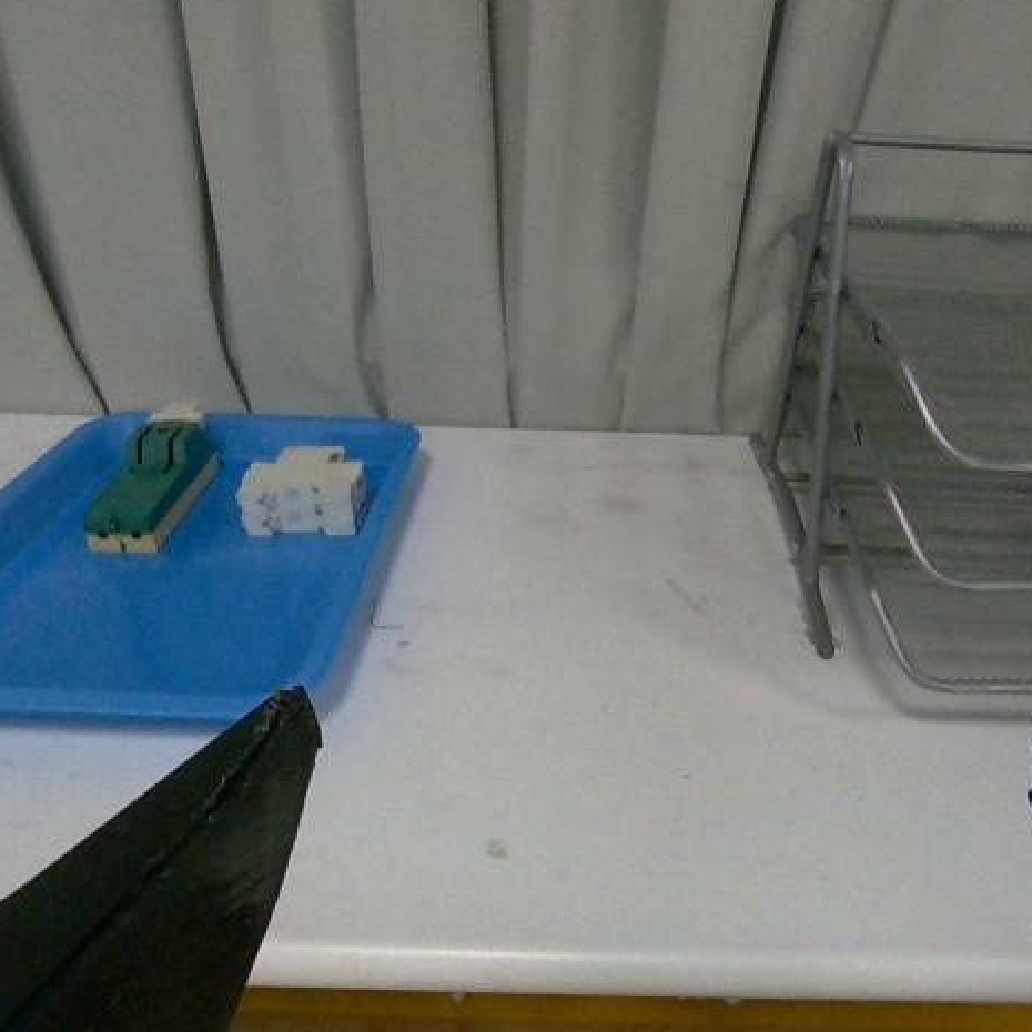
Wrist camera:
Prompt: Would you mind estimating how wide the white block at (305, 493) is, in millimeters?
Response: 84 millimetres

Prompt: Roughly how far is the green-and-cream switch block at (147, 480) from the white block at (305, 493) in the actual scene, in millimeters?
Response: 120 millimetres

Prompt: camera to the blue tray at (5, 631) distance pls
[millimeters]
Response: 510 millimetres

